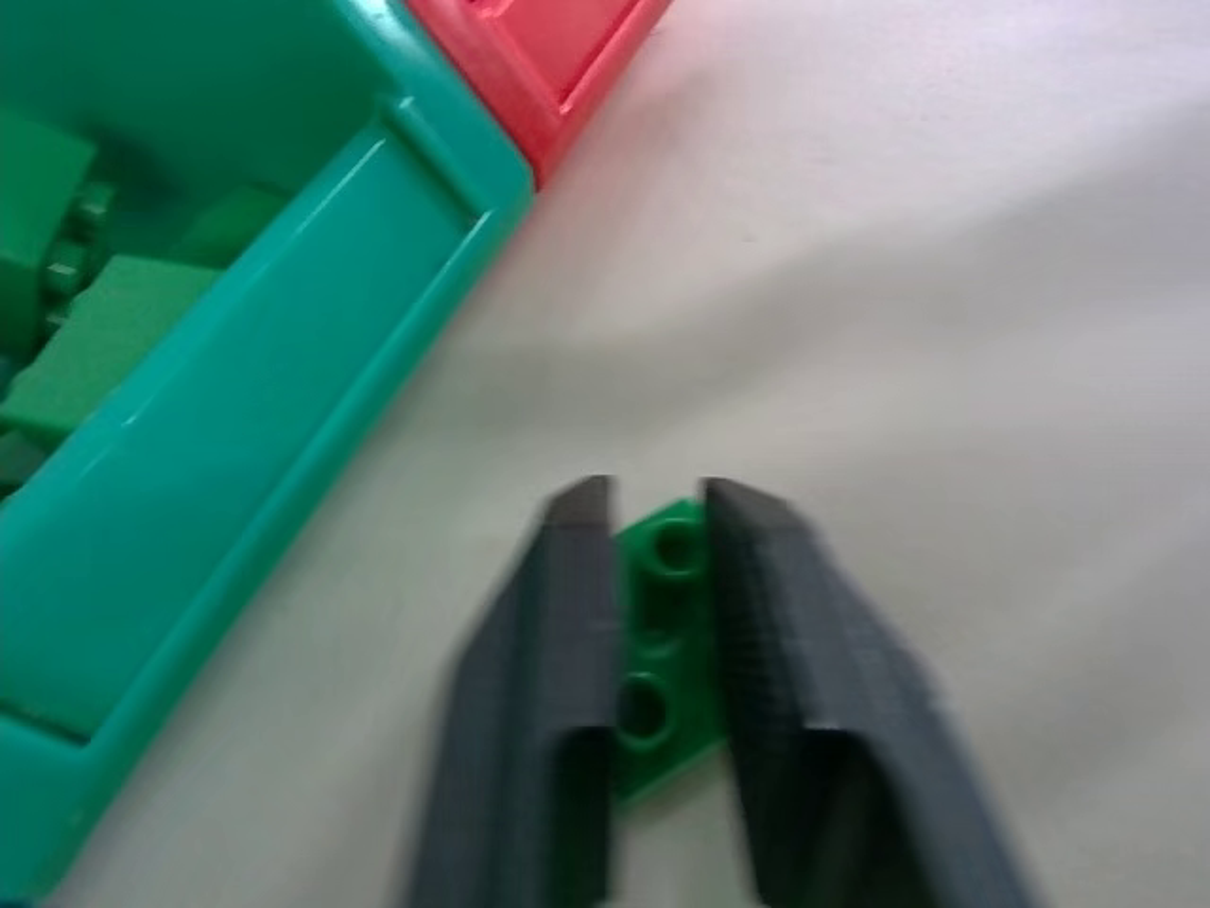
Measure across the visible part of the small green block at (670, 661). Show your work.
Physical size ≈ 3.3 cm
Edges: (668, 777), (673, 503)
Size in the image = √((673 - 668)² + (777 - 503)²) = 274 px
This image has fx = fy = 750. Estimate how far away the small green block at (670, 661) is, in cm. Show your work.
Depth = focal length · physical size / size in the image = 750 · 3.3 / 274 = 9.0 cm
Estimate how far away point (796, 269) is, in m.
0.136
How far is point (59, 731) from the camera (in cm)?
7.6
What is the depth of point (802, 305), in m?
0.132
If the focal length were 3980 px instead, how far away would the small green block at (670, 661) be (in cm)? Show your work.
Depth = focal length · physical size / size in the image = 3980 · 3.3 / 274 = 47.9 cm
